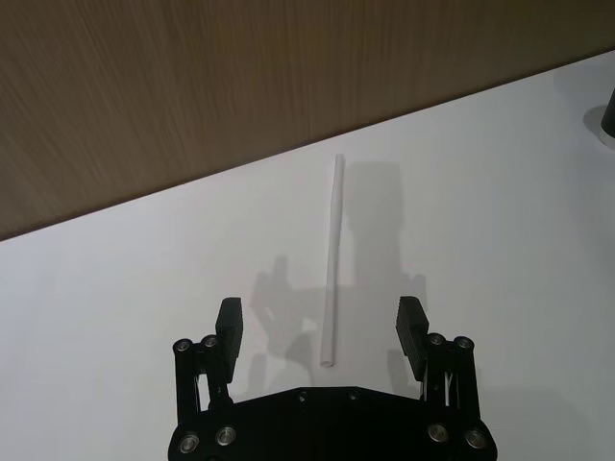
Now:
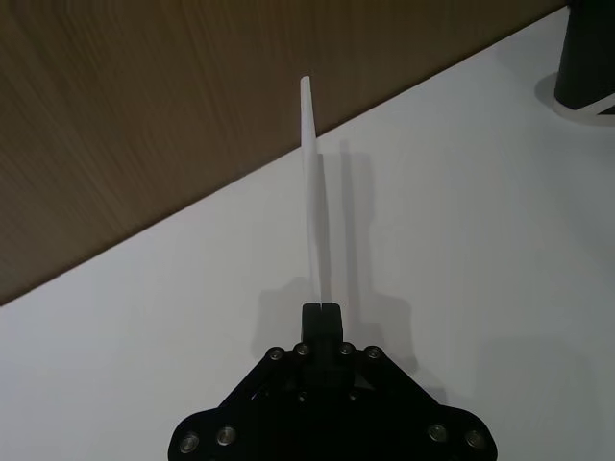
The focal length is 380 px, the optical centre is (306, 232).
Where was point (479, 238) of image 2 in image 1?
[503, 235]
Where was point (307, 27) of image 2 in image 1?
[384, 23]
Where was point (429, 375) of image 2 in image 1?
[438, 333]
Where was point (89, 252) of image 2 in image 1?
[158, 185]
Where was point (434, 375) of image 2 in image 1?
[443, 334]
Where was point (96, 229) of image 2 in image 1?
[168, 166]
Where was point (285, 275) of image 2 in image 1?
[326, 234]
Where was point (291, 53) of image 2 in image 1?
[366, 43]
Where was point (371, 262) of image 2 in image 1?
[403, 237]
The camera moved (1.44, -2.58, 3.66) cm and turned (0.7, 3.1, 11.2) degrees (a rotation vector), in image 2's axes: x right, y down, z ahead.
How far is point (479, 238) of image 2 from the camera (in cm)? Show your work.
Same point in image 1: (503, 235)
Lens distortion: small
Without the rotation = (503, 235) rotated by (-0.7, -3.1, -11.2) degrees = (475, 204)
Parallax in y = 204 − 238 = -34 px
Pixels from centre = 204 − 232 = -28 px
Depth = (focal length × move down − pixels from centre × move ahead) / parallax = (380 × (-2.58) − (-28) × 3.66) / (-34) = (-980.4 − (-102.48)) / (-34) = -877.92 / (-34) = 25.8 cm
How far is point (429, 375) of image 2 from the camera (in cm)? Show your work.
Same point in image 1: (438, 333)
Lens distortion: small
Without the rotation = (438, 333) rotated by (-0.7, -3.1, -11.2) degrees = (433, 311)
Parallax in y = 311 − 375 = -64 px
Pixels from centre = 311 − 232 = 79 px
Depth = (focal length × move down − pixels from centre × move ahead) / parallax = (380 × (-2.58) − 79 × 3.66) / (-64) = (-980.4 − 289.14) / (-64) = -1269.54 / (-64) = 19.8 cm
